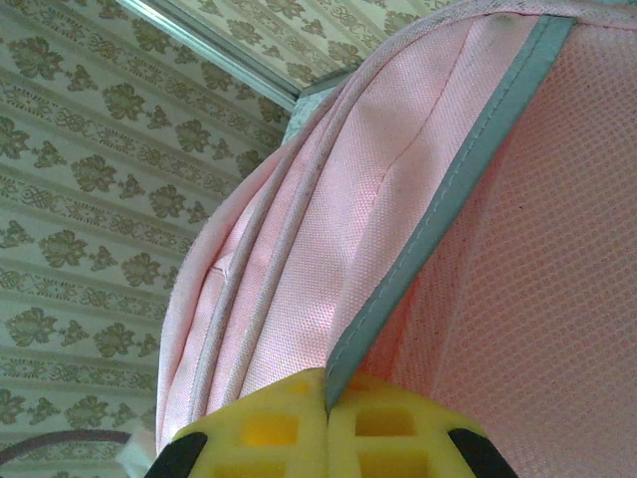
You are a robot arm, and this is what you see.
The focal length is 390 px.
1. In this picture, how far from the camera is the point at (597,418)? Tell me briefly.
Roughly 3.9 in from the viewpoint.
2. In this picture, how far from the camera is the point at (440,314)? Tell me briefly.
Roughly 3.9 in from the viewpoint.
3. In this picture, how far from the camera is the point at (619,172)? Tell me briefly.
Roughly 3.9 in from the viewpoint.
4. In this picture, how far from the camera is the point at (468,376)? Tell me briefly.
Roughly 4.0 in from the viewpoint.
5. In this picture, how far from the camera is the point at (485,264)? Tell me briefly.
Roughly 4.0 in from the viewpoint.
6. In this picture, how far from the camera is the point at (116,210)? Tell me briefly.
Roughly 28.0 in from the viewpoint.
7. Is the separation between the point at (568,169) and the camera under 3 in? Yes or no?
no
